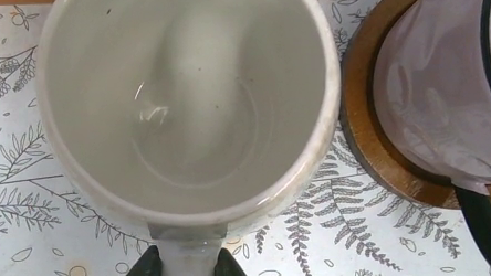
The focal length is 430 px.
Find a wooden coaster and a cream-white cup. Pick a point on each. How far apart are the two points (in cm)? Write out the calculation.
Wooden coaster: at (384, 162), depth: about 19.3 cm
Cream-white cup: at (189, 74), depth: about 15.8 cm
Gap in the image plane: about 9.2 cm
Depth gap = 19.3 - 15.8 = 3.5 cm
Total distance = sqrt(gap in the image plane^2 + depth gap^2) = sqrt(9.2^2 + 3.5^2) = 9.8 cm
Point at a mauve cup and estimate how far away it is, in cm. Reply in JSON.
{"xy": [462, 80], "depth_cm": 12.0}
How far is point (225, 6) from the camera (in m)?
0.132
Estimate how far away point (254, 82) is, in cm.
15.3
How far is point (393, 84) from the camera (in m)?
0.166
